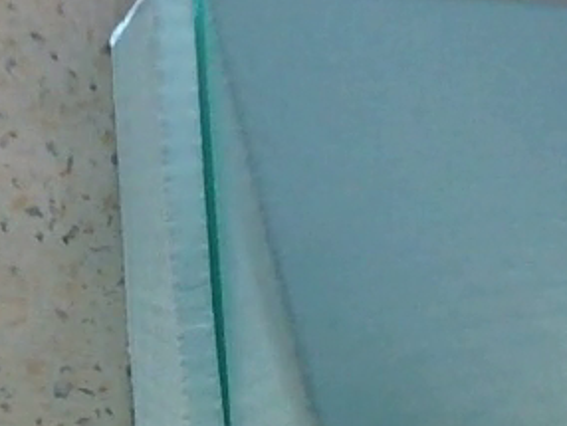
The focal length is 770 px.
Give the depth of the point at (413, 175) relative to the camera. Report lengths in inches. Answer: 4.9
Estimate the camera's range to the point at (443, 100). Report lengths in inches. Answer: 5.3
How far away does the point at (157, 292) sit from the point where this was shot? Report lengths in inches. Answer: 5.3
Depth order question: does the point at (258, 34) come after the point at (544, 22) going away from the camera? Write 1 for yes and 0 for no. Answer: 0
